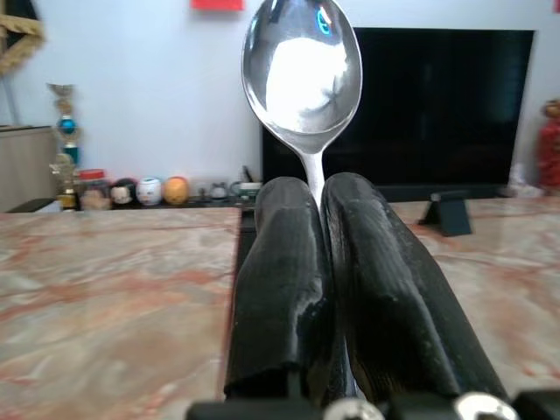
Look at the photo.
**Determine whether the spot at x=436, y=280 or the polished metal spoon seen at x=301, y=74 is closer to the camera.**
The spot at x=436, y=280

**the depth at the spot at x=149, y=301, in millimeters?**
463 mm

**From the camera, how far is the spot at x=10, y=369, in millimeters?**
343 mm

**Which of these two is further from the camera: the spot at x=408, y=242, the spot at x=118, y=294?**
The spot at x=118, y=294

**Would the spot at x=87, y=276 be farther from the viewpoint than the spot at x=490, y=367? (Y/N)**
Y

